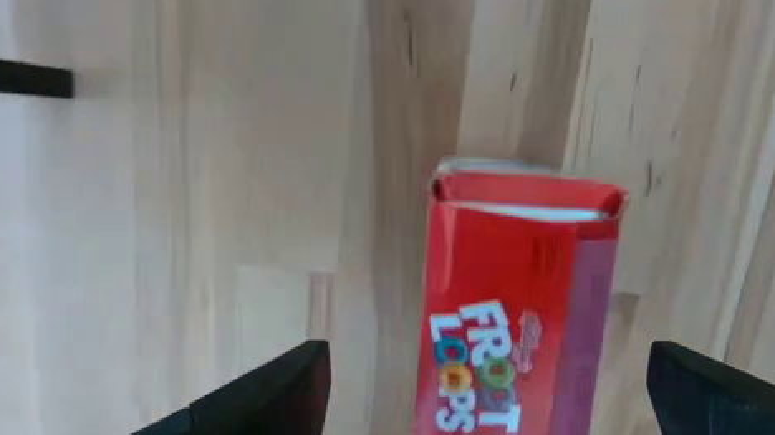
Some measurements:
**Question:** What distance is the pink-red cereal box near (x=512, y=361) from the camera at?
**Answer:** 105 millimetres

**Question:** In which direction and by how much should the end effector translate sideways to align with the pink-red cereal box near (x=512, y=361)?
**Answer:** right 3 millimetres

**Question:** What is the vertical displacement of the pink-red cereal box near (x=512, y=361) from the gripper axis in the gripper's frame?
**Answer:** up 4 millimetres

